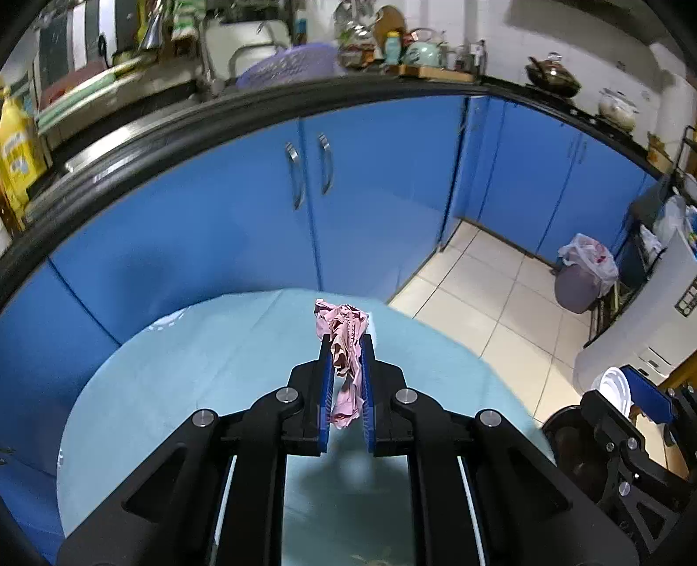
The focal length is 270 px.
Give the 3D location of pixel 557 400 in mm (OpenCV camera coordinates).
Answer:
(783, 439, 718)

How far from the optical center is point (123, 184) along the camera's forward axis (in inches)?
7.69

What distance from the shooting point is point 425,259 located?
1.158 m

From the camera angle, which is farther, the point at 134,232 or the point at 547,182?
the point at 547,182

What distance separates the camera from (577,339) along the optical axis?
887 mm

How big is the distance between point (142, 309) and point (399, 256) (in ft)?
2.506

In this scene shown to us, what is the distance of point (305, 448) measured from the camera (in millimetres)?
61

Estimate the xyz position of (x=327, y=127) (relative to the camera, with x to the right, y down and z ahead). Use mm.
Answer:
(-33, -248, 384)

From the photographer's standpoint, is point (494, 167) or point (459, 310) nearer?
point (459, 310)

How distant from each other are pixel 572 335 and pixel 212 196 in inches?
54.28

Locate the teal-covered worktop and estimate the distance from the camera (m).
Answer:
(194, 371), 0.240 m

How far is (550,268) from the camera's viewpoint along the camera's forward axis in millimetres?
1192

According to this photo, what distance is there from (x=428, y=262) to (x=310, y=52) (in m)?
1.000

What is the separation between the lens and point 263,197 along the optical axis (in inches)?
14.30

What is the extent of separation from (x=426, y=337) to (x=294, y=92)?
0.378 metres

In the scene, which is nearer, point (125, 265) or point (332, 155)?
point (125, 265)

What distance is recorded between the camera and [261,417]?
0.064 metres

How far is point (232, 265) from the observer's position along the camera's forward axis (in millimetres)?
377
